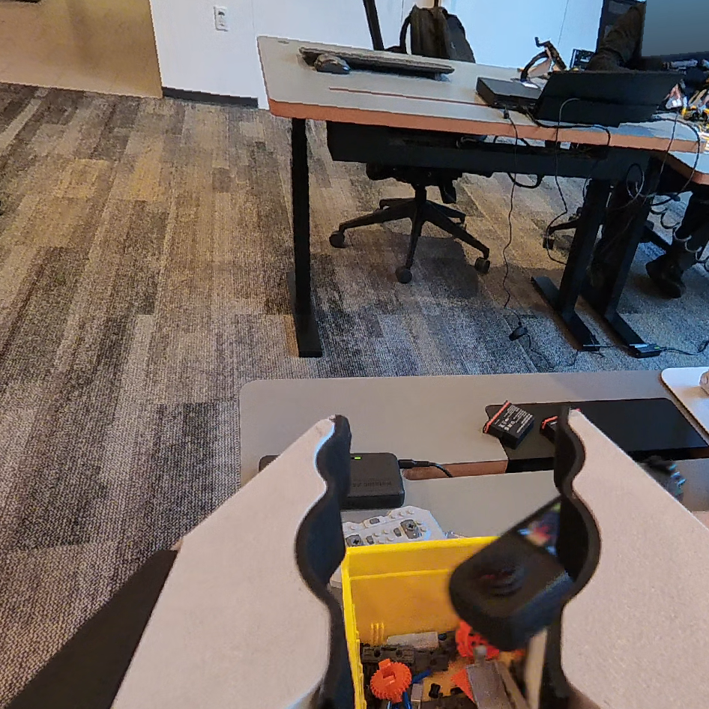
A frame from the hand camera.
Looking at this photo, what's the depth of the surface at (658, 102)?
1.70 m
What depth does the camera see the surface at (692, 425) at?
0.68 m
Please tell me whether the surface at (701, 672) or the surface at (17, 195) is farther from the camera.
The surface at (17, 195)
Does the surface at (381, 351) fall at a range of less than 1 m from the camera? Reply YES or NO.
NO
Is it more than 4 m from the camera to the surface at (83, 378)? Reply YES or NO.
NO
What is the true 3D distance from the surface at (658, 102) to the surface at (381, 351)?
1.09 m
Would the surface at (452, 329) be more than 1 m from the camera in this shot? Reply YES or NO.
YES
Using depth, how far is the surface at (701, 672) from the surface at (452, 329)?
2.25 m
